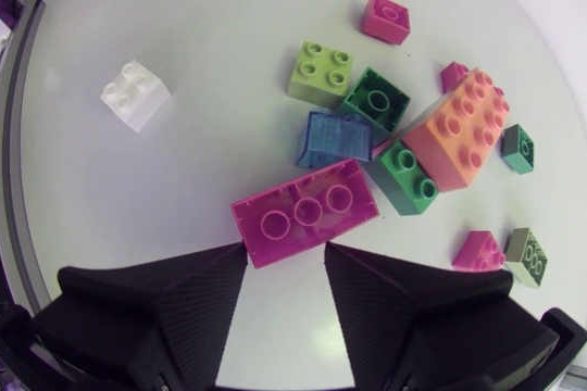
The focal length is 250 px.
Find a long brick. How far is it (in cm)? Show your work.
Location: (304, 212)
Endpoints: (241, 238), (368, 188)
Span in the image = √((368 − 241)² + (238 − 188)²) = 136 px
Physical span ≈ 6.0 cm
Depth = focal length × physical span / span in the image = 250 × 6.0 / 136 = 11.0 cm
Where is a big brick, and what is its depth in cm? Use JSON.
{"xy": [457, 129], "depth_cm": 7.8}
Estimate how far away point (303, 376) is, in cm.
11.6
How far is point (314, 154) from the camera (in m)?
0.11
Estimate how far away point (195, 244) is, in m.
0.12
